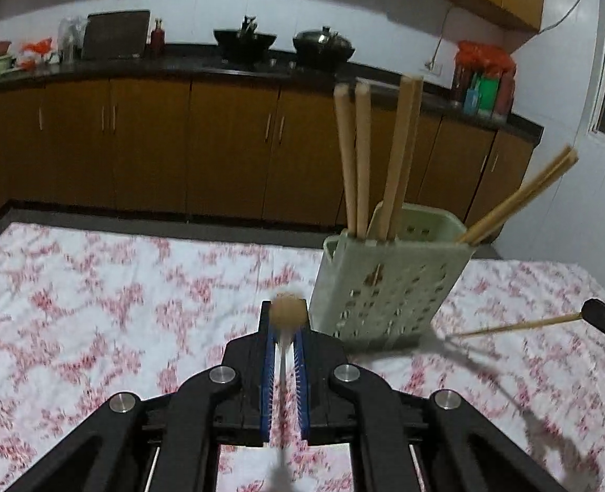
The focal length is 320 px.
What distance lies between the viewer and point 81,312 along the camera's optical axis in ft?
0.949

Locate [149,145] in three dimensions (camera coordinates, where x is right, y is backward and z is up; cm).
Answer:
(-69.3, -131.1, 45.2)

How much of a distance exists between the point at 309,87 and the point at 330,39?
0.311 metres

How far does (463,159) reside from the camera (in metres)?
1.569

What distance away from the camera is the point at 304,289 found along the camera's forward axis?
39.8cm

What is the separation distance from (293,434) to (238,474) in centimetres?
6.0

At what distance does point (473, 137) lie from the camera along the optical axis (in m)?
1.498

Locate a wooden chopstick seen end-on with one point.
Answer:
(288, 312)

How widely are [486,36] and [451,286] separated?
2337 mm

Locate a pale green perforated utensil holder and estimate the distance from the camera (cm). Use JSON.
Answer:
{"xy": [383, 285], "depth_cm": 27.2}

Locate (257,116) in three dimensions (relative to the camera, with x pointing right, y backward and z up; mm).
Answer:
(-191, -1321, 559)

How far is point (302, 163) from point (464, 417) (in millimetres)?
1478

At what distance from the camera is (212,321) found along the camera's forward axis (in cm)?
32.8

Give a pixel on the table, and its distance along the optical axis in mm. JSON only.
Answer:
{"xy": [75, 308], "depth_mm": 289}

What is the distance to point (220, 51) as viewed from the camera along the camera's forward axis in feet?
5.163

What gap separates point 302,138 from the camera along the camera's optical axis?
1.406m

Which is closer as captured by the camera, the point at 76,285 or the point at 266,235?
the point at 76,285

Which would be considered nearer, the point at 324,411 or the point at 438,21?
the point at 324,411

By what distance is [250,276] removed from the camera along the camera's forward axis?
400 mm

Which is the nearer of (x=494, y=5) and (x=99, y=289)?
(x=99, y=289)
